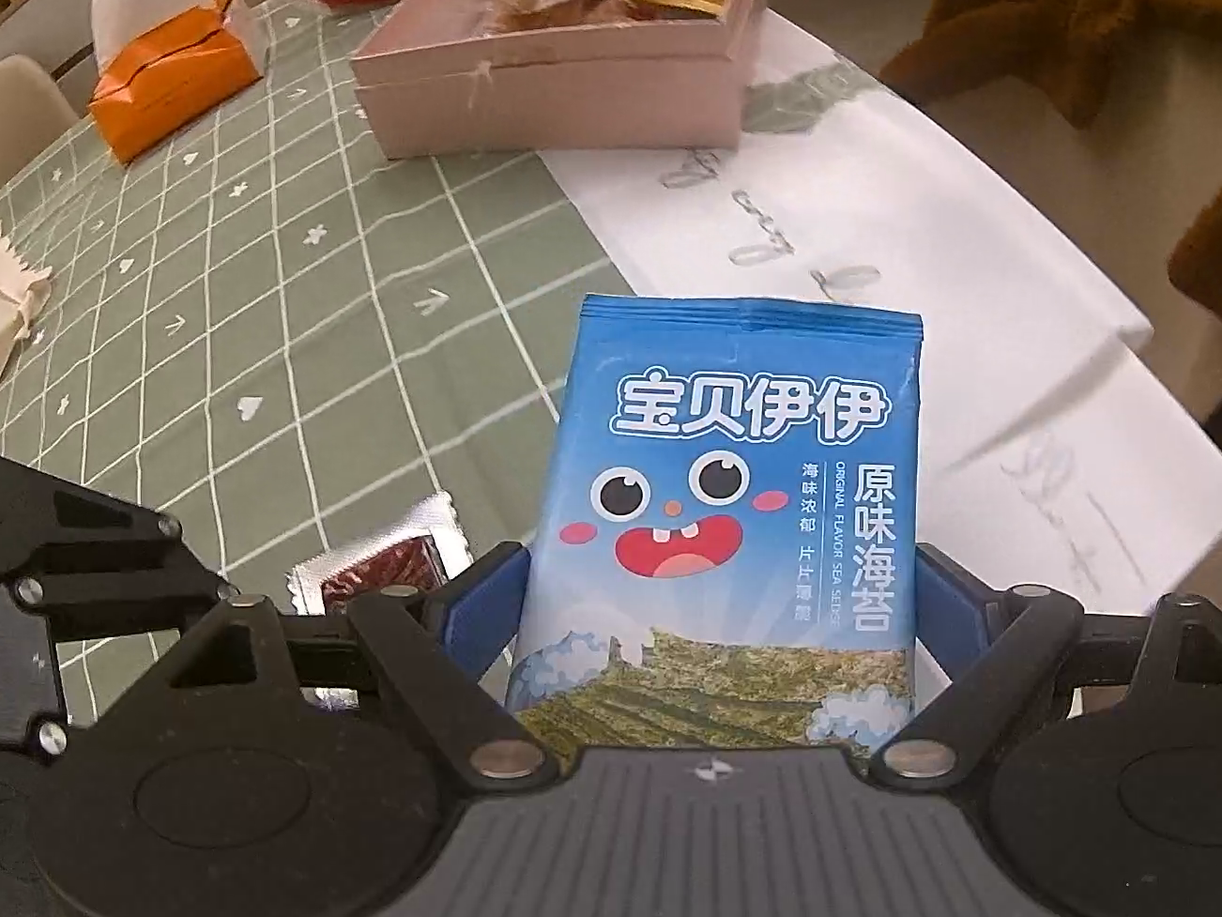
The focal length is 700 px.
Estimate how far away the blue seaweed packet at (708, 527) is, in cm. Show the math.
Actual size ≈ 7.2 cm
Opposite edges: (541, 523), (914, 533)
Apparent size = √((914 − 541)² + (533 − 523)²) = 373 px
Depth = focal length × actual size / apparent size = 700 × 7.2 / 373 = 13.5 cm
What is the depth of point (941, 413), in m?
0.23
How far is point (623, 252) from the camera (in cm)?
28.3
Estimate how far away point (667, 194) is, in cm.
30.1
